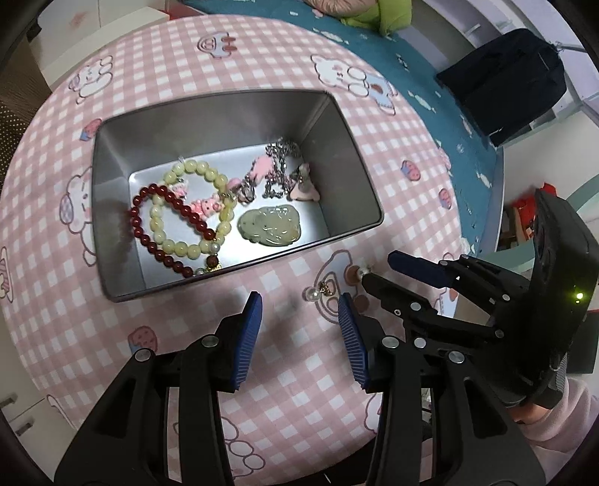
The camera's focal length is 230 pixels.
1. the camera and the spot at column 267, row 326 more than 0.3 m apart? Reply YES or NO.
NO
2. Is it the case that the spot at column 466, row 176 is closer to the camera than the metal box at column 112, row 156? Reply YES or NO.
NO
3. i need the depth for the spot at column 288, row 301
Answer in m.
0.159
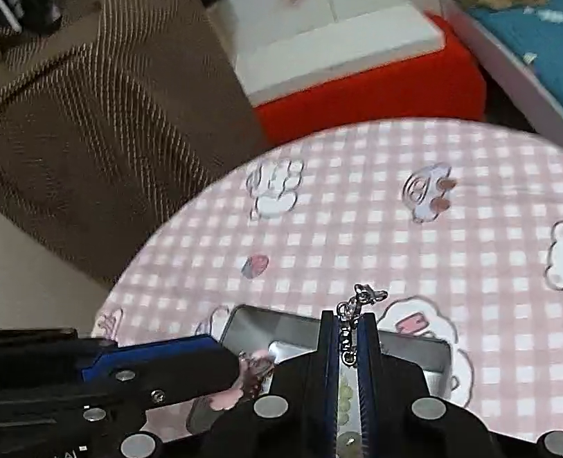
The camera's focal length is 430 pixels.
4. the camera and the brown draped chair at column 97, row 114 more than 2 m apart? Reply YES or NO.
NO
5. Is it the case that the spot at column 513, row 425 is closer to the camera than the spot at column 297, row 242? Reply YES or NO.
YES
6. i need the depth for the spot at column 66, row 107
Answer in m.
0.662
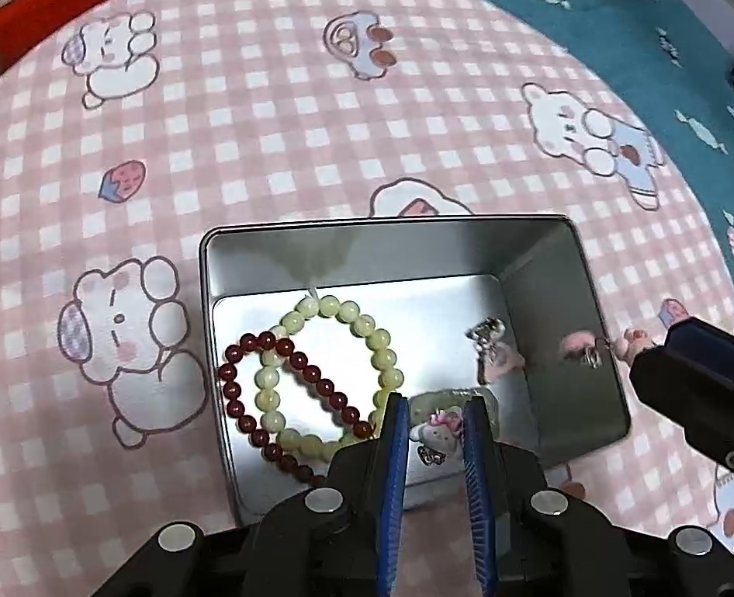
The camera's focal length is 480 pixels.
7. the camera and the spot at column 498, row 154 more than 0.2 m apart? Reply YES or NO.
YES
8. Is it the case that the spot at column 372, row 417 is closer to the camera than the spot at column 663, row 30? Reply YES or NO.
YES
9. i need the depth for the metal tin at column 545, row 296
Answer in m.
0.201
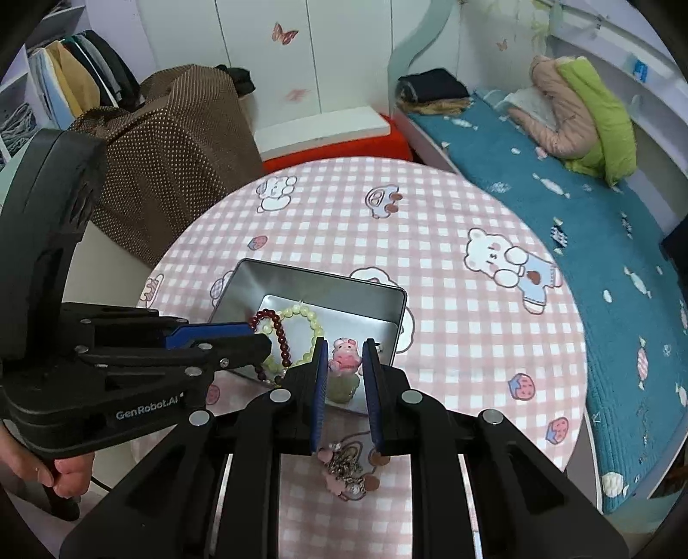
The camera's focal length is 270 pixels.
10. the camera and the pink charm at column 344, row 355 more than 0.1 m apart? Reply YES or NO.
YES
11. Is it the case that the spot at column 238, row 87 is closer to the camera than the spot at column 480, row 312? Reply YES or NO.
NO
12. i need the depth for the spot at column 167, row 86
Answer in m.
0.620
